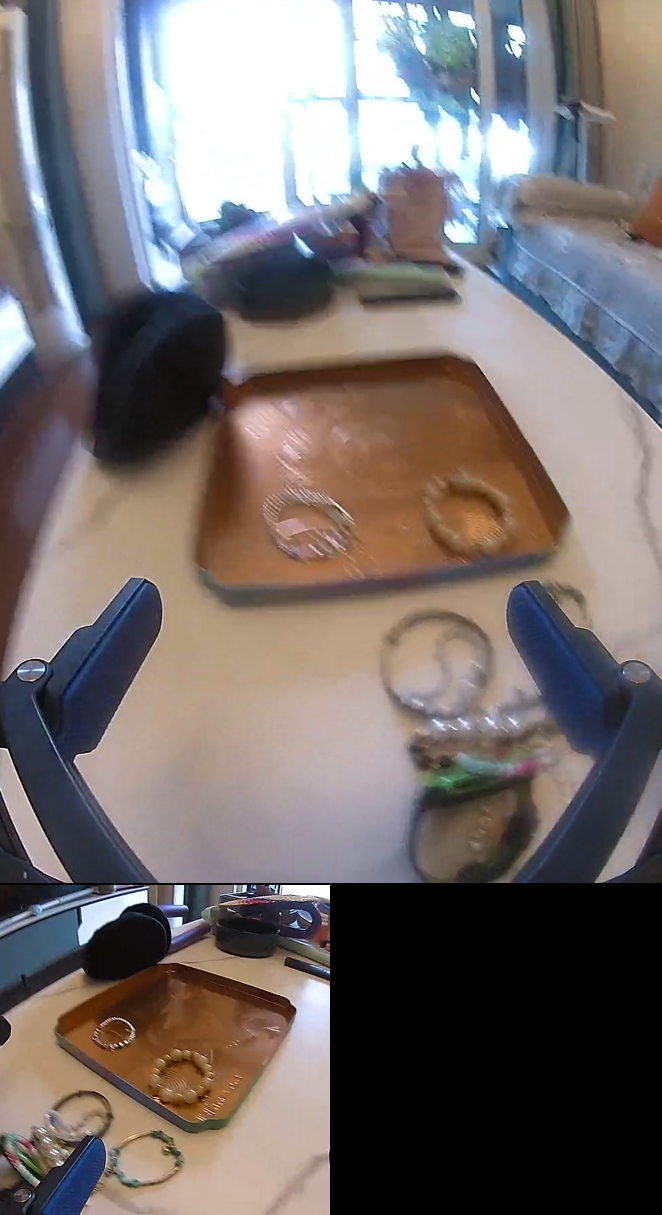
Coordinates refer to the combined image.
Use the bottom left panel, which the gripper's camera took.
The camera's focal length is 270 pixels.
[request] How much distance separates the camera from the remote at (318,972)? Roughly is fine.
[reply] 47 centimetres
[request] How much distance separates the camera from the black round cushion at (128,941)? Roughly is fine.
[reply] 40 centimetres
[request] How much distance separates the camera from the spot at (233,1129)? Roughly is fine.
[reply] 23 centimetres
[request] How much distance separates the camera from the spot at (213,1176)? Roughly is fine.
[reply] 19 centimetres
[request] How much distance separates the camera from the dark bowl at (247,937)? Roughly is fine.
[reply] 50 centimetres
